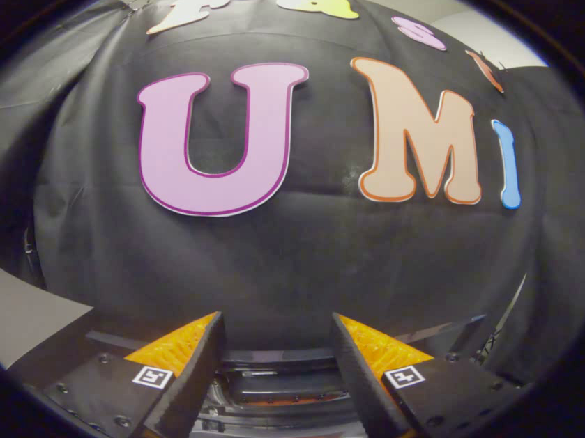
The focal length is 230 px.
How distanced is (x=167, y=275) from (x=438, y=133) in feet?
1.78

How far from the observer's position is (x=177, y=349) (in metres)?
0.09

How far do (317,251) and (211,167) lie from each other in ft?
0.67

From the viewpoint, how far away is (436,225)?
34.7cm

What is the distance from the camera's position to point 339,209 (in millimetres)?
322

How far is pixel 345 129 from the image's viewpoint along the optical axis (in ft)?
1.02

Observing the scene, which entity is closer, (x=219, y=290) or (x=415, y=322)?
(x=219, y=290)

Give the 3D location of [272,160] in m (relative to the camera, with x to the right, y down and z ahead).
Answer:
(-0.027, -0.092, 0.304)

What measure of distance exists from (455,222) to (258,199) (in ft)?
1.18

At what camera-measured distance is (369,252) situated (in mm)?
334

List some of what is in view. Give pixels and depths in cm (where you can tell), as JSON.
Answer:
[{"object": "black cloth wall", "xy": [279, 249], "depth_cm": 31.7}, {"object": "washing machine", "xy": [279, 388]}]

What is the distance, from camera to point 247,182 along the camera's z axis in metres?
0.30

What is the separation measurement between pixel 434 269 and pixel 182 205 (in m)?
0.44

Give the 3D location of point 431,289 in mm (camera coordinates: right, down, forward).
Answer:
(268, 150, 360)

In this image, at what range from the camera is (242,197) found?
0.30m

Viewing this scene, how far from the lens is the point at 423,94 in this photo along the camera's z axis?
325mm

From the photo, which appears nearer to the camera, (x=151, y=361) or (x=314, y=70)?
(x=151, y=361)

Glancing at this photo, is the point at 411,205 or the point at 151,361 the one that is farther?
the point at 411,205
